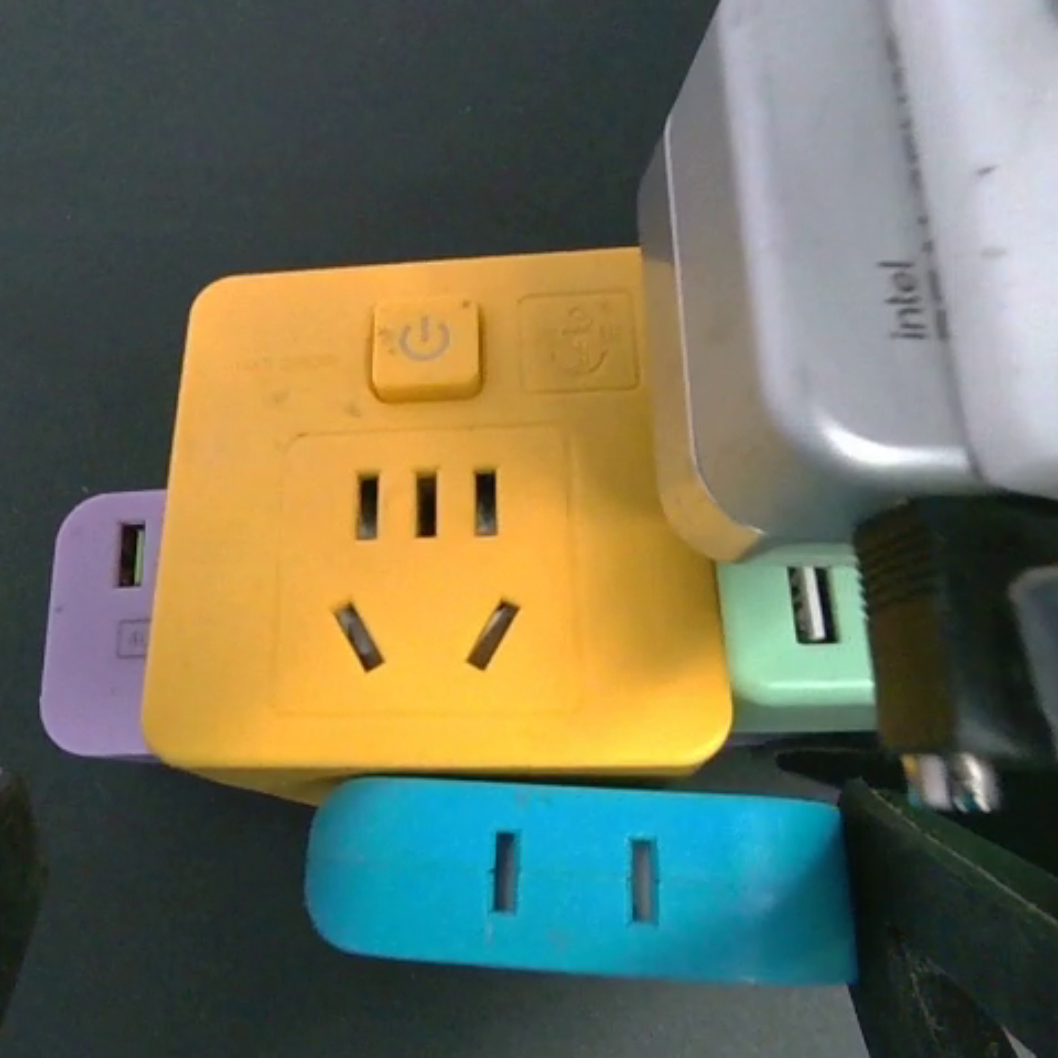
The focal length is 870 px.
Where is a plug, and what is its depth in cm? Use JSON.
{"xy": [510, 876], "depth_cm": 8.6}
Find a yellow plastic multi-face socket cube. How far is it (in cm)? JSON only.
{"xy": [428, 571], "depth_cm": 9.1}
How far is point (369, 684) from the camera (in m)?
0.088
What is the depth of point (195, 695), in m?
0.090
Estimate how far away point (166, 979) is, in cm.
16.6
